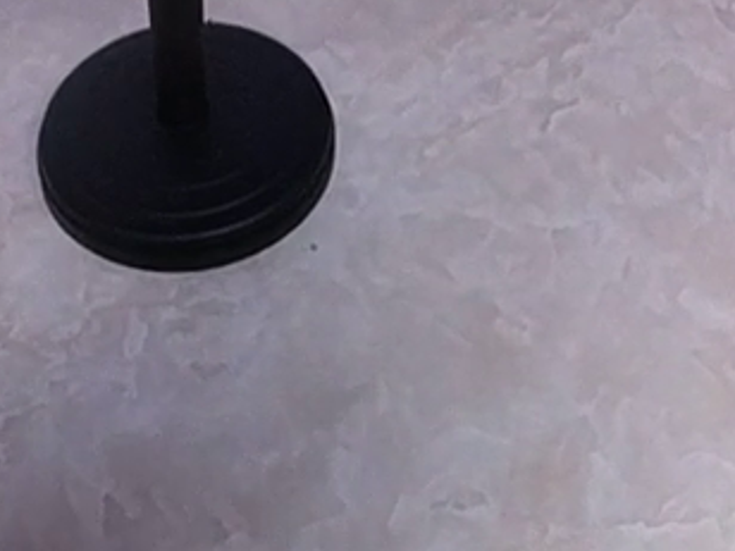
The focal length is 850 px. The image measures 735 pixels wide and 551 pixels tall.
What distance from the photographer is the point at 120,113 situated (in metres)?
0.299

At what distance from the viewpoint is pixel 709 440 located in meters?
0.272

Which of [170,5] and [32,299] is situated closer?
[170,5]

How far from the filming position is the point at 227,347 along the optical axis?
10.75 inches

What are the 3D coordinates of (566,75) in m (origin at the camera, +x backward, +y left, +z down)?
(-0.359, -0.086, -0.090)

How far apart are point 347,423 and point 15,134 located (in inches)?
6.86

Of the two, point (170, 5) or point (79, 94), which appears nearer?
point (170, 5)

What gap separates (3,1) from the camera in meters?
0.351

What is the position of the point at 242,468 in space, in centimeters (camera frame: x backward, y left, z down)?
(-25.2, 3.9, 5.8)

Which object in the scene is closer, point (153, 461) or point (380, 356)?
point (153, 461)

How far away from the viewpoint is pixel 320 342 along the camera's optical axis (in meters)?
0.277

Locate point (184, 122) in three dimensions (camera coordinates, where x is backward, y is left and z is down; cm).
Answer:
(-29.6, 6.6, -5.5)

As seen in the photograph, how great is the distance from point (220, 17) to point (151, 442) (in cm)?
19.2

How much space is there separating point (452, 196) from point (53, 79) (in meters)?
0.170

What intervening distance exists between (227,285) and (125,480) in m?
0.076

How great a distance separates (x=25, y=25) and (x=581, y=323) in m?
0.267

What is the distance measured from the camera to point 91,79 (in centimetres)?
30.8

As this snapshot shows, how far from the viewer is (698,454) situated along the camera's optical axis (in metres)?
0.269

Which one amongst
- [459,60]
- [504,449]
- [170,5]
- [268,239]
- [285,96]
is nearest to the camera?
[170,5]

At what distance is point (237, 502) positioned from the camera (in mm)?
246

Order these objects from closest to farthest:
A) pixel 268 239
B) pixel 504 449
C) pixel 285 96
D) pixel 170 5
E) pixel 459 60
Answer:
1. pixel 170 5
2. pixel 504 449
3. pixel 268 239
4. pixel 285 96
5. pixel 459 60

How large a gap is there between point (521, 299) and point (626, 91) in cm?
12.7

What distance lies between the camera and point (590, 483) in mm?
260
